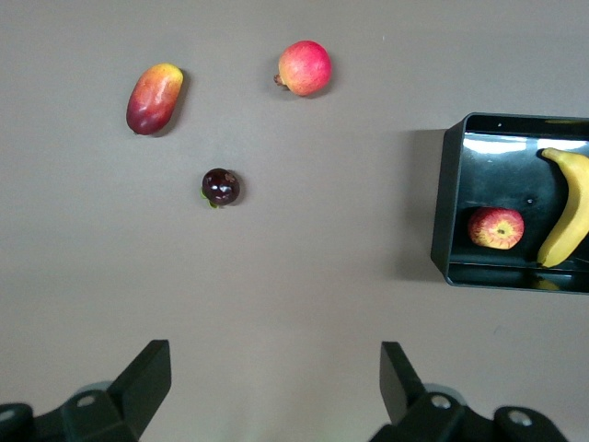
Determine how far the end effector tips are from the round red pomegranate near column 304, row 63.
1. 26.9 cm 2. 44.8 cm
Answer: 2
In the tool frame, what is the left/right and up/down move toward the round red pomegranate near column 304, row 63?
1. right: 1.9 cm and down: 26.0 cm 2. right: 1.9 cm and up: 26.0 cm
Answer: 2
